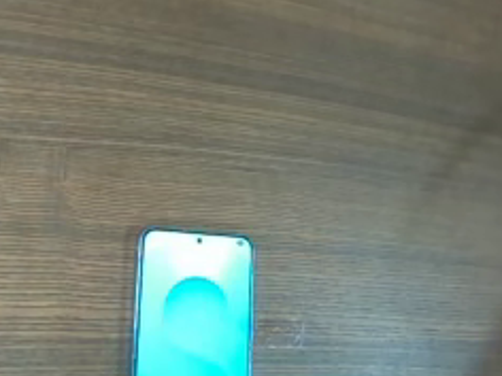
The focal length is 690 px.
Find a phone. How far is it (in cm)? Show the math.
Pixel: (194, 268)
Edge pixels: (132, 365), (249, 369)
Size in the image = sqrt((249 - 132)**2 + (369 - 365)**2) = 117 px
True size ~ 6.8 cm
Distance = focal length * true size / size in the image = 690 * 6.8 / 117 = 40.1 cm
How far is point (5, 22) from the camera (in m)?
0.376
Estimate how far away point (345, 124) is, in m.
0.460
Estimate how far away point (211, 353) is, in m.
0.385
